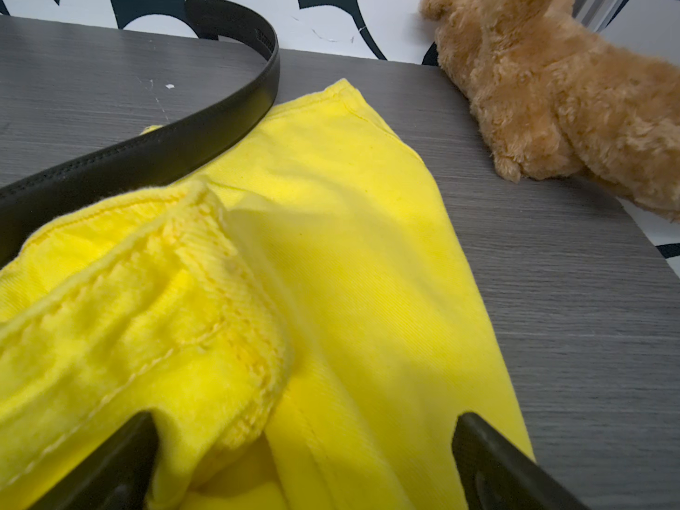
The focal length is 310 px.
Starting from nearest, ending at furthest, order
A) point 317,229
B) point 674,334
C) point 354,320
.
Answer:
1. point 354,320
2. point 317,229
3. point 674,334

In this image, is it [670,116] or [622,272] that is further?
[622,272]

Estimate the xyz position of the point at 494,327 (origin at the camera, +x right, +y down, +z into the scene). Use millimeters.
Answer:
(87, 38, 187)

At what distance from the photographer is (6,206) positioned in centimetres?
13.7

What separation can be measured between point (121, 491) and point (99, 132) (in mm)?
259

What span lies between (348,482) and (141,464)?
0.224 feet

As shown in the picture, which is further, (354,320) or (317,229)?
(317,229)

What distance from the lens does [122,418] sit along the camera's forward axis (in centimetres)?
8.5

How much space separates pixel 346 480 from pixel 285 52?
0.398 m

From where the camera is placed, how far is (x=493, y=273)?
0.210 metres

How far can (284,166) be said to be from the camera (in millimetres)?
220

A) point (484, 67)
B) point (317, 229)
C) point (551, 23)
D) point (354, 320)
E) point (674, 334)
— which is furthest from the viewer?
point (484, 67)

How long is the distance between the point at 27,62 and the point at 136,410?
388mm

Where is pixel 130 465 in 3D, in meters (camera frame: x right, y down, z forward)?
(-0.051, 0.048, 0.073)

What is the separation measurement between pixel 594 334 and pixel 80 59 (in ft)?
1.594

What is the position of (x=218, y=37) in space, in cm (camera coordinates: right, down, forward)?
(-14.7, -24.5, 35.9)

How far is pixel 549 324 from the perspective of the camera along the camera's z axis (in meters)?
0.195

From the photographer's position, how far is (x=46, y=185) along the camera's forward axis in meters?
0.146

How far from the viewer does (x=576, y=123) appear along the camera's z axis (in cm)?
22.9

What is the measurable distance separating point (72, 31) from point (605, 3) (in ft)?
1.966

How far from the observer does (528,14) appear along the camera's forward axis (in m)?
0.243

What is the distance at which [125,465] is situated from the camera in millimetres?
71
